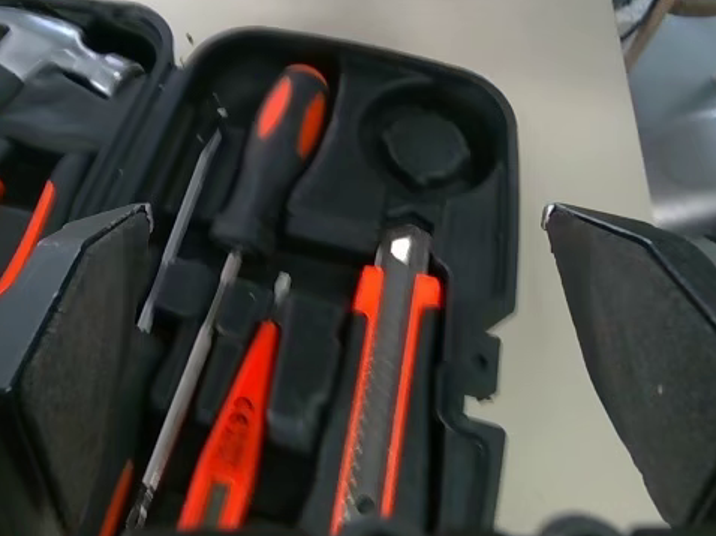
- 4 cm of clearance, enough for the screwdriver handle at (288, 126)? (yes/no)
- Yes.
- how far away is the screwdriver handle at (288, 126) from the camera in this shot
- About 221 mm.
